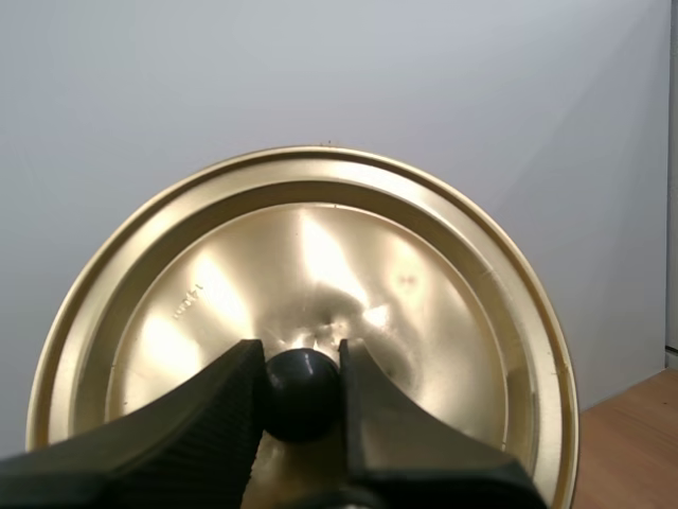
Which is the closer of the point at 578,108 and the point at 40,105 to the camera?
the point at 40,105

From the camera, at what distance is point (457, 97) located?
47.4 cm

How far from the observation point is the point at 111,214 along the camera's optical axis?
0.370 meters

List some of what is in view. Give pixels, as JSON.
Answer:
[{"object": "lid", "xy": [445, 319]}]

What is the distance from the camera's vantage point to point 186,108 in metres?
0.371

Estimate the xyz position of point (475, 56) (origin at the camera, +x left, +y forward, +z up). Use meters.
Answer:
(-0.148, 0.471, 0.227)

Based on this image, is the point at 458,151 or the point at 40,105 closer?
the point at 40,105

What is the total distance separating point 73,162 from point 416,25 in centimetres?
36.1

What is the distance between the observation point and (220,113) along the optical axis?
1.257 ft

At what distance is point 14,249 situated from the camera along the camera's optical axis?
347mm

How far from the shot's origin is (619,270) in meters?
0.643

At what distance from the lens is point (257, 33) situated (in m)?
0.380

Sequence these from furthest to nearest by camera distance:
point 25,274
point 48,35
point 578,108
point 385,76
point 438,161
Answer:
point 578,108 > point 438,161 > point 385,76 > point 25,274 > point 48,35

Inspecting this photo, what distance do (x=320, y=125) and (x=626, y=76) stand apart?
44.8 centimetres

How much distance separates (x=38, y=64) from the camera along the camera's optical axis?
1.067ft

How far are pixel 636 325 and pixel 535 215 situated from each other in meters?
0.309

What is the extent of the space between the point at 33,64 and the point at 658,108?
0.759 meters

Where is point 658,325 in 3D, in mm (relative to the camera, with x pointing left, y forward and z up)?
(-538, 704, -123)
